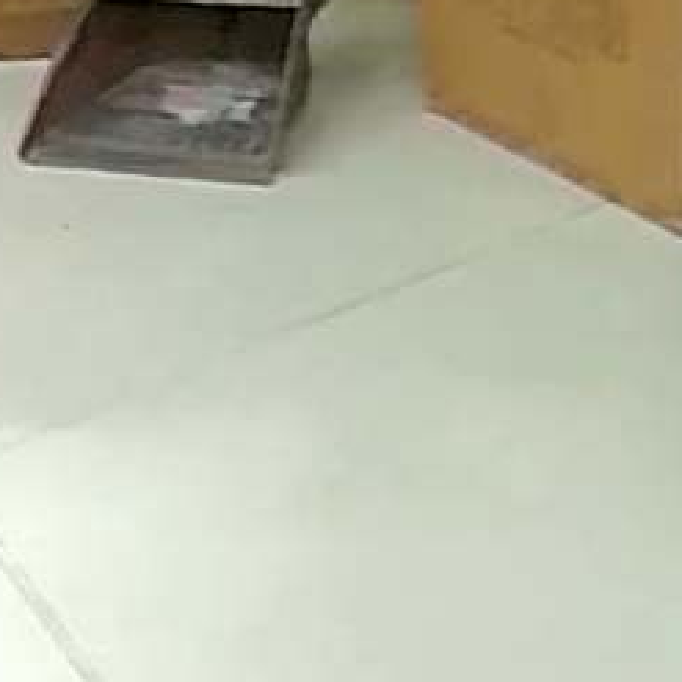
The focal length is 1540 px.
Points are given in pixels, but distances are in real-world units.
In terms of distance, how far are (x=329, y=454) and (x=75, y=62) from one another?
2.247 feet

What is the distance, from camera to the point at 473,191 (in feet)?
4.544

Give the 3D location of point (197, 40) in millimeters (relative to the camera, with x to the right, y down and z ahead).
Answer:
(-147, -310, 1604)

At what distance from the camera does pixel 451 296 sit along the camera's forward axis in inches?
49.32

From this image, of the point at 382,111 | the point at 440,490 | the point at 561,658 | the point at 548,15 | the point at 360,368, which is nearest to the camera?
the point at 561,658

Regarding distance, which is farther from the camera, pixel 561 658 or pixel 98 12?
pixel 98 12

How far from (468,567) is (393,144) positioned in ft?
1.983

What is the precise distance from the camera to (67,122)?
1.551 meters

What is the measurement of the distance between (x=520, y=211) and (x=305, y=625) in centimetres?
55.6

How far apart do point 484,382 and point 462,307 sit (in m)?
0.106

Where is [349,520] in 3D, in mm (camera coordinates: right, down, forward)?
(6, 115, 992)

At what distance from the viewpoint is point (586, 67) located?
1.332 meters

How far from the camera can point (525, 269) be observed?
1284mm

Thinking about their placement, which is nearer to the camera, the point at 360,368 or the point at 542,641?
the point at 542,641

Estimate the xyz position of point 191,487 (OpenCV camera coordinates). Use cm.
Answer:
(-9.9, 9.7, 103.2)

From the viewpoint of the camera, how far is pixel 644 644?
89.8 cm

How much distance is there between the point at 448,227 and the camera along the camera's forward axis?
1.327 meters

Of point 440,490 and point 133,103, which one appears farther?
point 133,103

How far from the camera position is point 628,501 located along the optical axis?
3.273 feet

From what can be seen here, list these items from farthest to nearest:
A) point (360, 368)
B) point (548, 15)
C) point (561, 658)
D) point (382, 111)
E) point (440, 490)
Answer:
point (382, 111), point (548, 15), point (360, 368), point (440, 490), point (561, 658)

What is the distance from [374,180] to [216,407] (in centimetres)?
37.1

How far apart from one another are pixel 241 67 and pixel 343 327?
47.8 cm

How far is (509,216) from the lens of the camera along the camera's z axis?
135.3 centimetres
